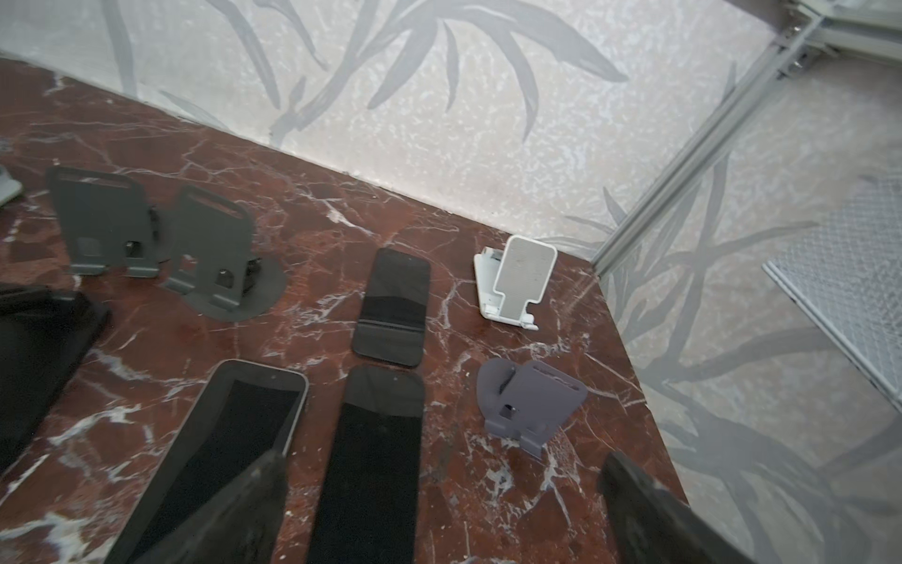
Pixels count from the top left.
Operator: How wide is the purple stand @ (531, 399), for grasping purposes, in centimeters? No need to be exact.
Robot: About 9 centimeters, judging by the image.
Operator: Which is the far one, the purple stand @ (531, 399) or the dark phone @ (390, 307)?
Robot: I think the dark phone.
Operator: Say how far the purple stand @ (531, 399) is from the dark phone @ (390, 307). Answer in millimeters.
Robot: My estimate is 168 millimeters.
